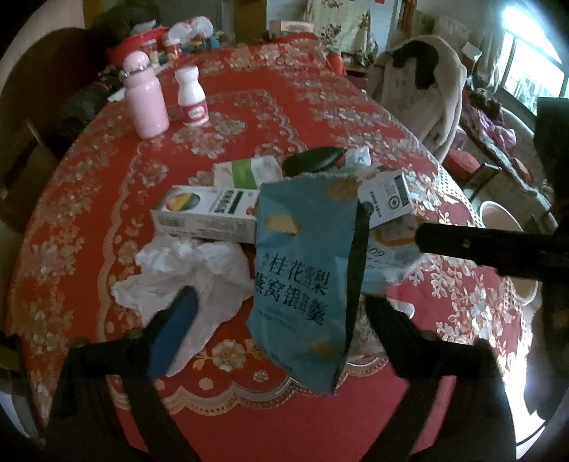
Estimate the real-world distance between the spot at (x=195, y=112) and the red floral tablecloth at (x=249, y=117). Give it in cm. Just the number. 9.9
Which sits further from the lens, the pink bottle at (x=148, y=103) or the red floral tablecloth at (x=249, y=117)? red floral tablecloth
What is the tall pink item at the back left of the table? a pink bottle
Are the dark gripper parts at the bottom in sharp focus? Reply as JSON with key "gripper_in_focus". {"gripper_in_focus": false}
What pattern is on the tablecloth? The red tablecloth has a pale floral pattern.
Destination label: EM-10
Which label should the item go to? EM-10
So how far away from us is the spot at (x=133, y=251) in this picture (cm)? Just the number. 20.0
